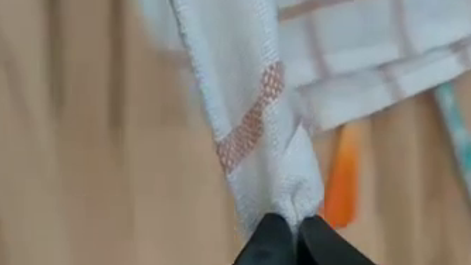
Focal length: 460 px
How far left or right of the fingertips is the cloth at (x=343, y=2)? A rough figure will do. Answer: Right: 4 cm
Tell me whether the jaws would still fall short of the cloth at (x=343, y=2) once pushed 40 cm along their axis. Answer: No
